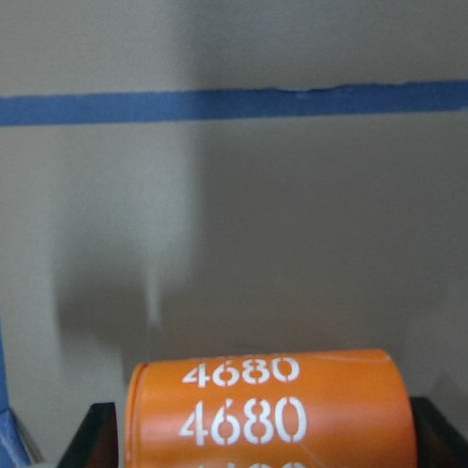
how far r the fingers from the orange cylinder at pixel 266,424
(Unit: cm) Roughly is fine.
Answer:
Around 4 cm
